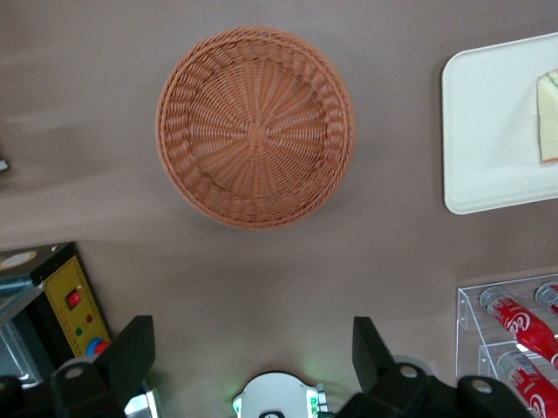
Query: Find the depth of the point at 145,346.
1) 0.304 m
2) 0.030 m
3) 0.140 m
4) 0.064 m
Result: 3
Query: What distance separates the tray located at 489,122 from the camera?
1) 0.543 m
2) 1.894 m
3) 1.014 m
4) 3.535 m
Result: 1
Query: Can you measure the point at 273,388 to the point at 301,329?
1) 0.421 m
2) 0.130 m
3) 0.234 m
Result: 2
Query: What's the z-distance of the basket located at 256,127 from the camera?
1) 0.376 m
2) 0.535 m
Result: 2
Query: Length of the straight line joining the point at 447,320 and the point at 298,205?
1) 0.407 m
2) 0.207 m
3) 0.053 m
4) 0.105 m
Result: 1
Query: Can you tell how far the point at 447,320 is from the camera?
1) 1.182 m
2) 2.049 m
3) 0.682 m
Result: 3
